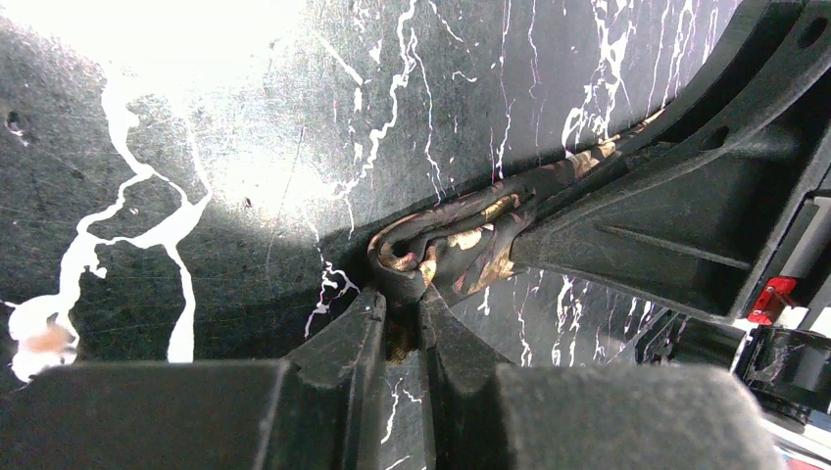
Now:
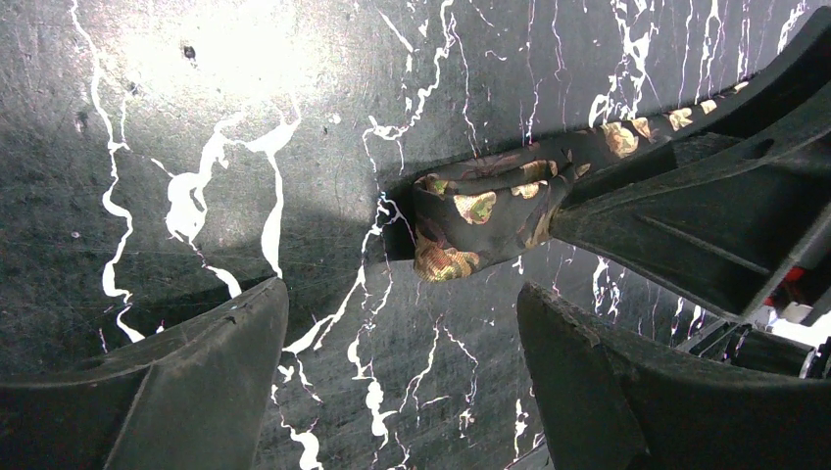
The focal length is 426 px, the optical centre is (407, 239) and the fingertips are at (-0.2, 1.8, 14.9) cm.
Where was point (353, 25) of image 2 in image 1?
[280, 58]
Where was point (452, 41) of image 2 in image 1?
[412, 65]
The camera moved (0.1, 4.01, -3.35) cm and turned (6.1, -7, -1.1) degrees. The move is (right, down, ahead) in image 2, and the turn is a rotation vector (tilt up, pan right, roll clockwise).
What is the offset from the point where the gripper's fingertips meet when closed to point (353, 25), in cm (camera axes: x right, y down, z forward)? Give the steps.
Match in image 1: (280, 58)
Lens distortion: small
Without the rotation = (280, 58) rotated by (-6.1, 7, 1.1) degrees = (341, 112)
Shift in y = 112 - 25 = 87 px
Pixels from centre = 112 - 239 = -127 px
Depth = (focal length × move down - pixels from centre × move ahead) / shift = (426 × 4.01 - (-127) × (-3.35)) / 87 = (1708.26 - 425.45) / 87 = 1282.81 / 87 = 14.7 cm
Right of the camera = (x - centre x) × depth / focal length = (353 - 407) × 14.7 / 426 = -1.9 cm
Down from the camera = (y - centre y) × depth / focal length = (25 - 239) × 14.7 / 426 = -7.4 cm
Offset = (right, down, depth) - fingertips = (-1.9, -7.4, 14.7) - (-0.2, 1.8, 14.9) = (-1.7, -9.2, -0.2) cm
Between the fingers? no
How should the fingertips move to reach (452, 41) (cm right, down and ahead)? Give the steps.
Match in image 1: (412, 65)
Lens distortion: small
Without the rotation = (412, 65) rotated by (-6.1, 7, 1.1) degrees = (466, 115)
Shift in y = 115 - 41 = 74 px
Pixels from centre = 115 - 239 = -124 px
Depth = (focal length × move down - pixels from centre × move ahead) / shift = (426 × 4.01 - (-124) × (-3.35)) / 74 = (1708.26 - 415.4) / 74 = 1292.86 / 74 = 17.5 cm
Right of the camera = (x - centre x) × depth / focal length = (452 - 407) × 17.5 / 426 = 1.8 cm
Down from the camera = (y - centre y) × depth / focal length = (41 - 239) × 17.5 / 426 = -8.1 cm
Offset = (right, down, depth) - fingertips = (1.8, -8.1, 17.5) - (-0.2, 1.8, 14.9) = (2.0, -9.9, 2.6) cm
Between the fingers? no
